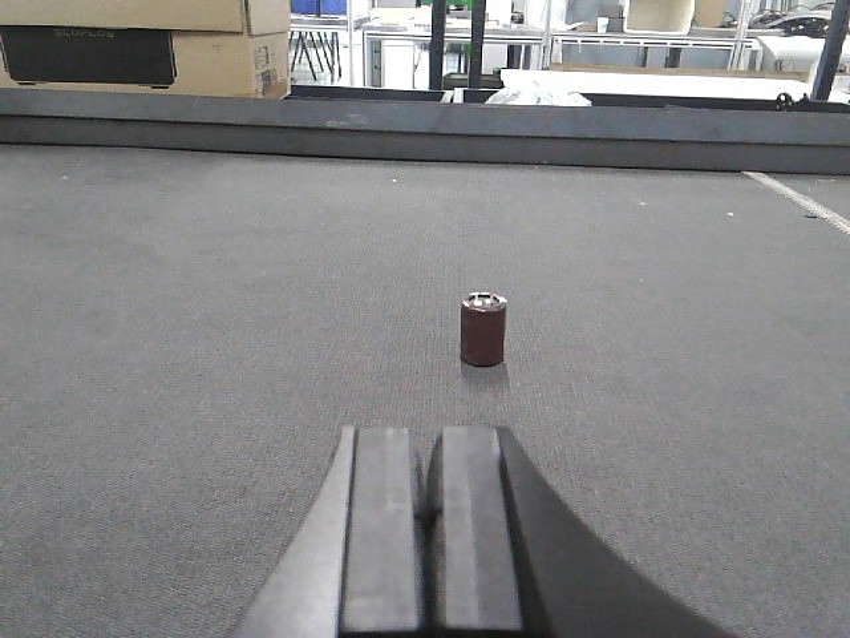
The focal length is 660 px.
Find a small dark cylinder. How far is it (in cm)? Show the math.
Location: (484, 330)
Edge pixels: (484, 293), (484, 366)
Size in pixels = 366 - 293 = 73 px
Real size ~ 4.8 cm
Depth = focal length * real size / size in pixels = 660 * 4.8 / 73 = 43.4 cm
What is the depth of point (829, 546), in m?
0.29
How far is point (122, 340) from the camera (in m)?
0.46
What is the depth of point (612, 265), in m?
0.58
